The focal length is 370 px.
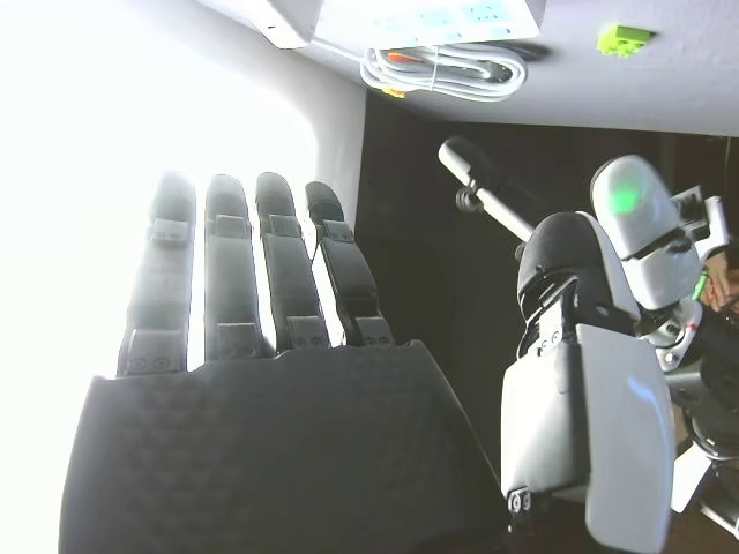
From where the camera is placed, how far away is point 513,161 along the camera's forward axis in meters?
0.762

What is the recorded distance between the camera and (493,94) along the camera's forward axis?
415mm

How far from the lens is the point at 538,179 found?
2.506 ft

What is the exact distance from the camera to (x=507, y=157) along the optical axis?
763mm

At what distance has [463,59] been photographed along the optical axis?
38.4 cm

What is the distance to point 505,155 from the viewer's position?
0.762 m

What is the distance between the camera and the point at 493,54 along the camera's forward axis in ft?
1.224
